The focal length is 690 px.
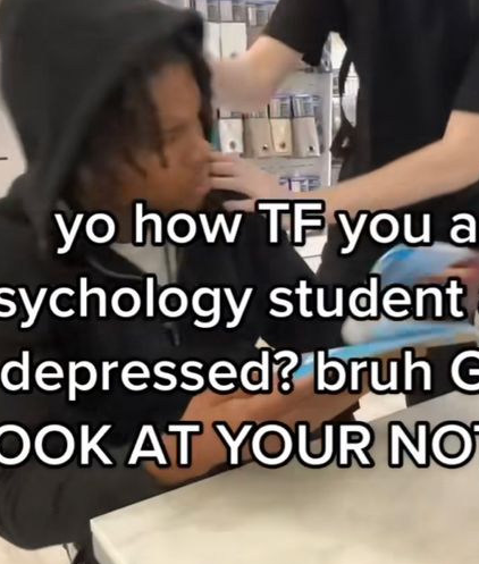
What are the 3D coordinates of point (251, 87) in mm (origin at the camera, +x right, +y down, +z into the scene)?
(12, -184, 684)

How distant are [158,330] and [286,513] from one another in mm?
307

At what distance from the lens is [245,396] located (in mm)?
552

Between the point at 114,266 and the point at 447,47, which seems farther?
the point at 114,266

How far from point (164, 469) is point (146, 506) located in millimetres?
44

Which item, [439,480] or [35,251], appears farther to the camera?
[35,251]

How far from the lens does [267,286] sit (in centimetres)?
89

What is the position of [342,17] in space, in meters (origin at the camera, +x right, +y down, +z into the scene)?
(0.09, -0.23, 0.62)

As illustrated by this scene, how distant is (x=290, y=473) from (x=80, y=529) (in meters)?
0.20

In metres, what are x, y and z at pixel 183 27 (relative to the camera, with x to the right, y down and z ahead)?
(-0.04, -0.20, 0.56)

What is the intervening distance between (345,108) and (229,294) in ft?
0.90

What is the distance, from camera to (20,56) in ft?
1.77

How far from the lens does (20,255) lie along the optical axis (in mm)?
658

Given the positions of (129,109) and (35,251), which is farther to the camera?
(35,251)

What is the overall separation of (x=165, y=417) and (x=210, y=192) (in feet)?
0.89

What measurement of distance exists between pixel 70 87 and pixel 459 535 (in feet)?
1.41

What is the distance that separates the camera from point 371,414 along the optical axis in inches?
61.7

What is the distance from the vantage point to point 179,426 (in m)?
0.56

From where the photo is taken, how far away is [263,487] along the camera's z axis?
21.4 inches

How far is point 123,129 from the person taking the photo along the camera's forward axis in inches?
21.8

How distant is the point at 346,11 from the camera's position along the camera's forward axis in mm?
619
